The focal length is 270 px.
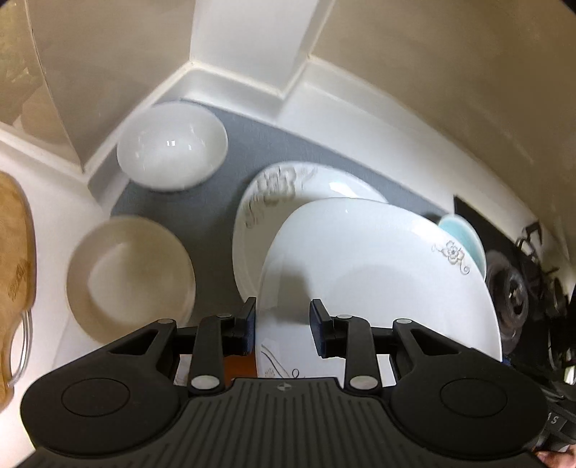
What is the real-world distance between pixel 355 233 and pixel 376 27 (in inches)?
15.11

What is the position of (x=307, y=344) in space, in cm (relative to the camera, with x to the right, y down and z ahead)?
(1.2, 5.9, 14.8)

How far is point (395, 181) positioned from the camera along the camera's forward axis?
16.13 inches

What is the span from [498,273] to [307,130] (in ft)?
1.471

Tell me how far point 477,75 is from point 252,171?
1.409ft

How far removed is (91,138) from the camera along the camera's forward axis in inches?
8.01

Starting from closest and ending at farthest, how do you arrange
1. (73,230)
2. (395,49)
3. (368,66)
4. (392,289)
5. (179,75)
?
(392,289), (73,230), (179,75), (395,49), (368,66)

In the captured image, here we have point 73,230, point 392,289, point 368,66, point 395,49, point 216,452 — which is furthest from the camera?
point 368,66

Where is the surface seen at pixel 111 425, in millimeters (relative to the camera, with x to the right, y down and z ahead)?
(-39, 41, 40)

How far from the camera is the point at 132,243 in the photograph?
23.8 centimetres

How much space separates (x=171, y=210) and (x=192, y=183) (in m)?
0.040

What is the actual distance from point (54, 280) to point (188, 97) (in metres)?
0.307

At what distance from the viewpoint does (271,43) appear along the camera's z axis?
28.5 centimetres

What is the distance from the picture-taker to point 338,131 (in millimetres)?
428

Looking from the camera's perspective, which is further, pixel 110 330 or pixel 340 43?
pixel 340 43

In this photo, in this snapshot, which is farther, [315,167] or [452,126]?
[452,126]

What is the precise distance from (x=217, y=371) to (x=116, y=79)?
0.274 meters

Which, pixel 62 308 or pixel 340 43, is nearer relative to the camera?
pixel 62 308

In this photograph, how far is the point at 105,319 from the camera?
0.217m

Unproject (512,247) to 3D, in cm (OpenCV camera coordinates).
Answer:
(54.6, 1.3, 48.2)

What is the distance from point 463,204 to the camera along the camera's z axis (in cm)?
46.6

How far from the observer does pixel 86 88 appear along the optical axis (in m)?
0.159

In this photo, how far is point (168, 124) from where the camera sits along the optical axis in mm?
283
